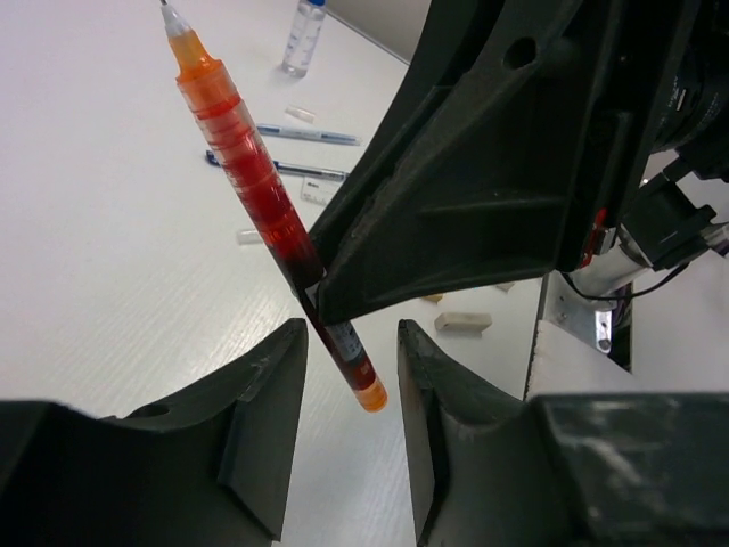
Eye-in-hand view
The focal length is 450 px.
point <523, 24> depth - 10.7 centimetres
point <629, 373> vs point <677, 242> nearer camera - Point <677, 242>
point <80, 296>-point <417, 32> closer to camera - Point <80, 296>
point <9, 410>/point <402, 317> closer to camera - Point <9, 410>
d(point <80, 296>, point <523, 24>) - 33.3 centimetres
